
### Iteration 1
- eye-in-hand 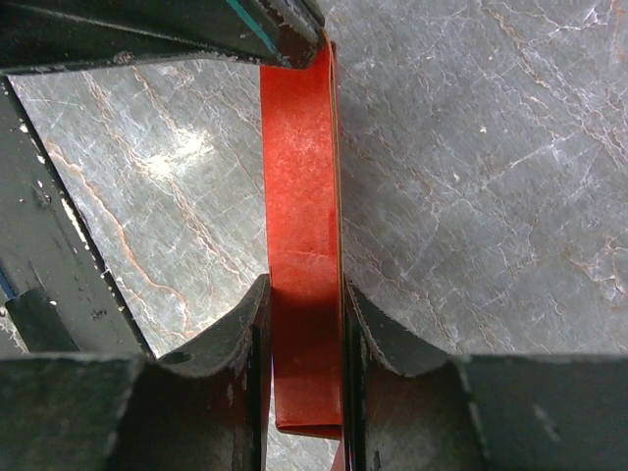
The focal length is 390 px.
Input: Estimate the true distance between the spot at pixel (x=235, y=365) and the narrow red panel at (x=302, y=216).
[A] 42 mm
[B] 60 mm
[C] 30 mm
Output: [B] 60 mm
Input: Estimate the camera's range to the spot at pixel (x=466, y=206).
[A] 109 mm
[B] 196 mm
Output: [B] 196 mm
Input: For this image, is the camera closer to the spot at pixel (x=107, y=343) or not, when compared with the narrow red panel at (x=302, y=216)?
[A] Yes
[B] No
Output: [B] No
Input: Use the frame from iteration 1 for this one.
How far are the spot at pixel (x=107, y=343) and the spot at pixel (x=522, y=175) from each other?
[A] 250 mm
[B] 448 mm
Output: [A] 250 mm

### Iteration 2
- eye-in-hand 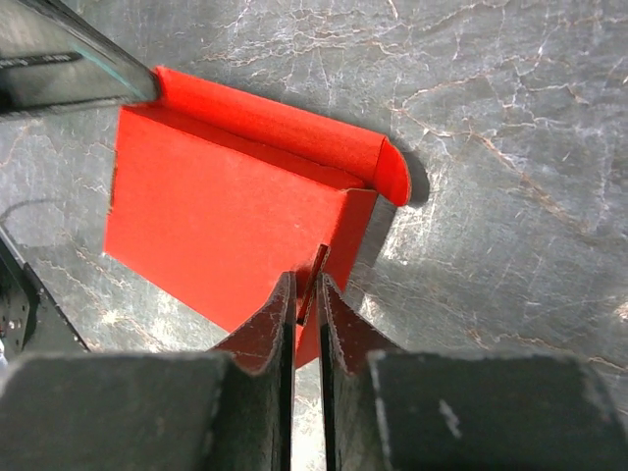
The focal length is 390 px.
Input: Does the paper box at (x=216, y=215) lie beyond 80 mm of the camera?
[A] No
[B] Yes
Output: [B] Yes
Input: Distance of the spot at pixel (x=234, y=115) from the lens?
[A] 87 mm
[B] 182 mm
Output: [B] 182 mm

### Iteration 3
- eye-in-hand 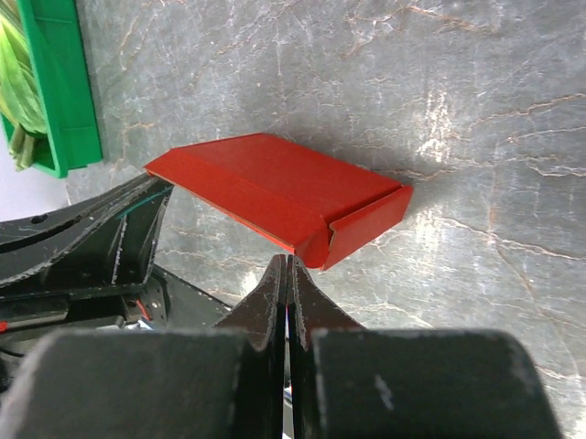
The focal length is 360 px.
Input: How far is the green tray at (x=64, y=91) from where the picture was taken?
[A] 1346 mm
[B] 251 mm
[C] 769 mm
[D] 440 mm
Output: [D] 440 mm
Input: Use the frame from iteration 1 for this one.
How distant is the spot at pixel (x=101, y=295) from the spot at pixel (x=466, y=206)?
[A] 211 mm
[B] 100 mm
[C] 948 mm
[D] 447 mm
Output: [A] 211 mm
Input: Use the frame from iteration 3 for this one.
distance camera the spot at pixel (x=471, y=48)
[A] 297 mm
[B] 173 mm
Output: [B] 173 mm
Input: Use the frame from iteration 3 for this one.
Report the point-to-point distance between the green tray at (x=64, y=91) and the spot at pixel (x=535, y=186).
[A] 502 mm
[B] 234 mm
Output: [A] 502 mm
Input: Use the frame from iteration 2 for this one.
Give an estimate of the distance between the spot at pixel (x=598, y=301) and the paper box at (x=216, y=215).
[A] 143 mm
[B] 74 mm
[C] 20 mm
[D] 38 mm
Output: [A] 143 mm
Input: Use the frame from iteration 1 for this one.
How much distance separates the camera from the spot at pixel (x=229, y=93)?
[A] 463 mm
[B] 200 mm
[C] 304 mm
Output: [B] 200 mm
